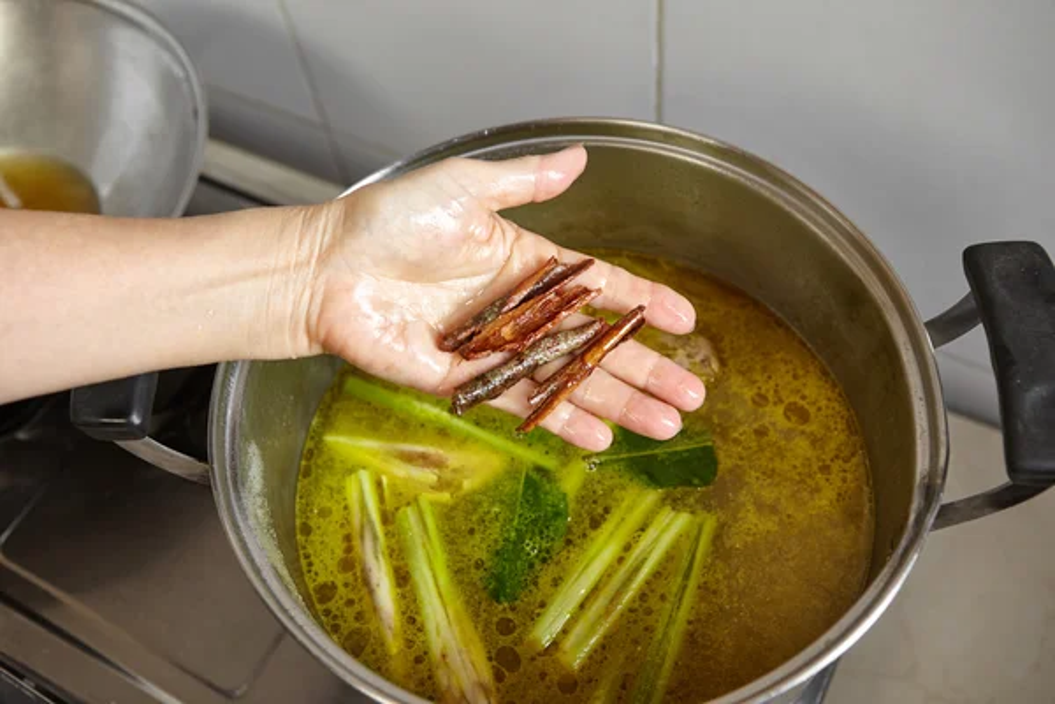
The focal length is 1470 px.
- How long is the cinnamon stick at column 523, row 365 at its longest point?
- approximately 7.8 cm
- Which has the larger depth value, the metal side handle of pot at column 1015, row 365 or the cinnamon stick at column 523, row 365?
- the cinnamon stick
- Can you estimate how long the metal side handle of pot at column 1015, row 365 is?
- approximately 10.3 cm
